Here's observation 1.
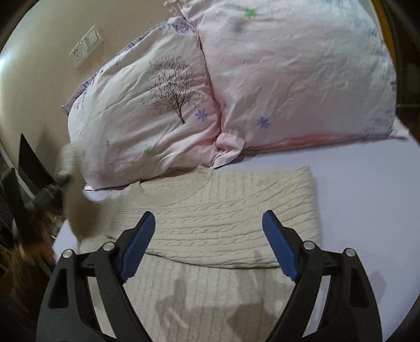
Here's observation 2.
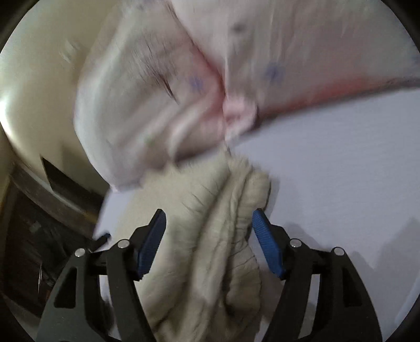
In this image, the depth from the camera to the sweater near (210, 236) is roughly 13.1 centimeters.
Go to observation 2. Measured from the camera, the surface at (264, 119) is 23.4 centimeters away.
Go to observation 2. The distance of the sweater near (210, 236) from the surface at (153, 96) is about 23.4 centimeters.
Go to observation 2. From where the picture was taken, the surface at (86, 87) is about 25.6 centimeters away.
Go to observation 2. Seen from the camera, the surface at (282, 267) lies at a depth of 6.2 centimeters.
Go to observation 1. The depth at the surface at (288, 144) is 28.7 centimeters.
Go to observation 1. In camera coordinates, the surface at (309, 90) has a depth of 19.4 centimeters.
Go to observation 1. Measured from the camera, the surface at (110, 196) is 41.6 centimeters away.
